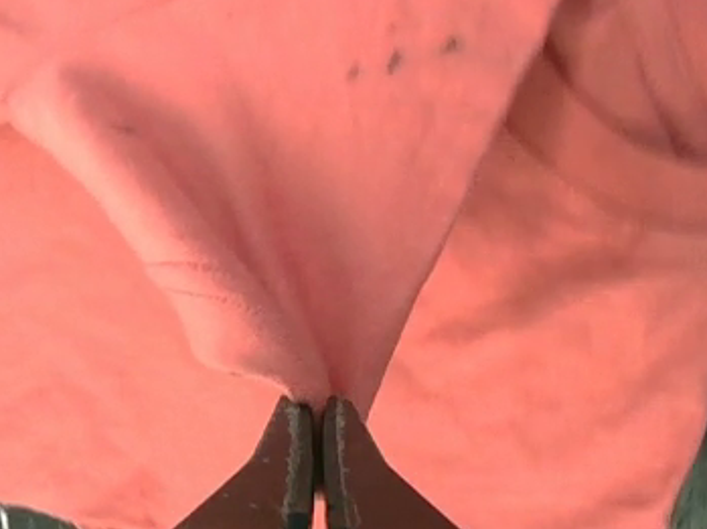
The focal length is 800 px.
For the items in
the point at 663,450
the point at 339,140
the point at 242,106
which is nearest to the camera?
the point at 663,450

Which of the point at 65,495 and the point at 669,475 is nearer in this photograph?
the point at 669,475

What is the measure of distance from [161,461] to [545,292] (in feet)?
0.599

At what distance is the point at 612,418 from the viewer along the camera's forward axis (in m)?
0.236

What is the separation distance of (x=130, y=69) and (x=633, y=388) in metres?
0.212

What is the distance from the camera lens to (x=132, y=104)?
293 millimetres

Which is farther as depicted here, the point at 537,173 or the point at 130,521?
the point at 130,521

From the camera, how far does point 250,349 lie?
0.171 metres

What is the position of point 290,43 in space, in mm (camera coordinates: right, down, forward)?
(-21, -74, 271)

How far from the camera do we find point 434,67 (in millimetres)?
246

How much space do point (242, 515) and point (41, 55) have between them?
1.012ft

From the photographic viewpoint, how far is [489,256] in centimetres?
25.6

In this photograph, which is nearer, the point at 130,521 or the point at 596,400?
the point at 596,400

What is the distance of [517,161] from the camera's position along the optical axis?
25.0 cm

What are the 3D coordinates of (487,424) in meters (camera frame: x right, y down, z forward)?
(0.043, 0.052, 0.256)

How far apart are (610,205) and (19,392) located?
0.956ft

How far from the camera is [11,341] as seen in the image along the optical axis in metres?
0.384

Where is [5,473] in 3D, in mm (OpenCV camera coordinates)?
(-177, 106, 389)

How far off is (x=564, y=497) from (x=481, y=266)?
77 millimetres

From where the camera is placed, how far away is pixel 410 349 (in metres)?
0.270

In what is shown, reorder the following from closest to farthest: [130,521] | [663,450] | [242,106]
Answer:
[663,450], [242,106], [130,521]

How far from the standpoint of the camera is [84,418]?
14.08 inches
